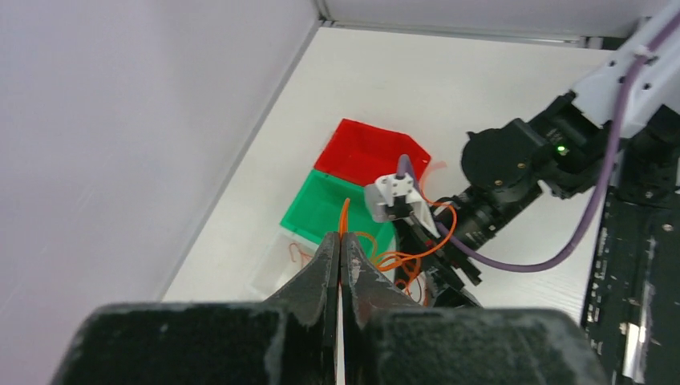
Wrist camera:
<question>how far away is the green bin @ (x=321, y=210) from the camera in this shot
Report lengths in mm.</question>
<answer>About 685 millimetres.</answer>
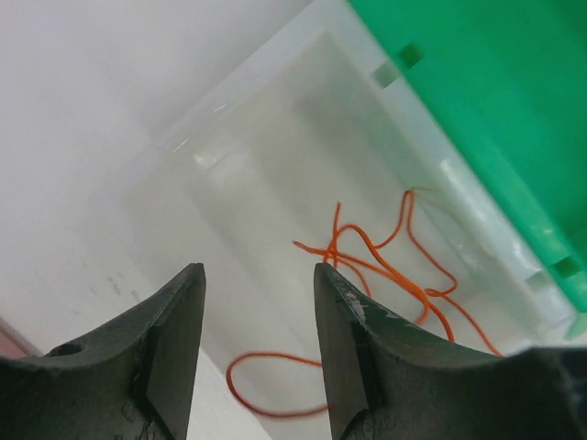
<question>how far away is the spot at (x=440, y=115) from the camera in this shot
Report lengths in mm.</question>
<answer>About 138 millimetres.</answer>
